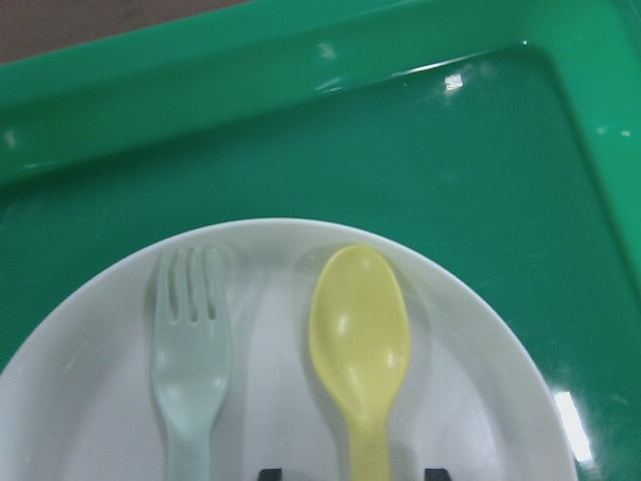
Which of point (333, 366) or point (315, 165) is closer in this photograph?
point (333, 366)

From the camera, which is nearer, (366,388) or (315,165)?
(366,388)

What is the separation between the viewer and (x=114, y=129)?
0.16 meters

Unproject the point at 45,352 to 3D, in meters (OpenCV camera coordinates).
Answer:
(-0.083, 0.033, 0.141)

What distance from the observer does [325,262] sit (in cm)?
15.9

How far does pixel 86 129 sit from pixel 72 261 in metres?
0.05

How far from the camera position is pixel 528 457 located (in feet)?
0.51

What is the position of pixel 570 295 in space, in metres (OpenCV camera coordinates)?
(0.094, 0.020, 0.174)

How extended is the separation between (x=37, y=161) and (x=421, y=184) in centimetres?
13.7

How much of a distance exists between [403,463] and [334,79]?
5.41 inches

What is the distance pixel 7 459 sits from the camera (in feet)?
0.46

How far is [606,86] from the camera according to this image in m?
0.17

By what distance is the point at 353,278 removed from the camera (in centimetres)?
15.6

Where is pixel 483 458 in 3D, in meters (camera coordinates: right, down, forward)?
(0.056, 0.074, 0.159)

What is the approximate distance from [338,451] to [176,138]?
4.88 inches

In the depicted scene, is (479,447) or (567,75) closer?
(479,447)

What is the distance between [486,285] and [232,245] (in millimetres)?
94

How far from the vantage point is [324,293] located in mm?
155

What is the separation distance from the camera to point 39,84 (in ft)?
0.46

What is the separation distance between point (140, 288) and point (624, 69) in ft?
0.59

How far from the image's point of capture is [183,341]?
153 mm
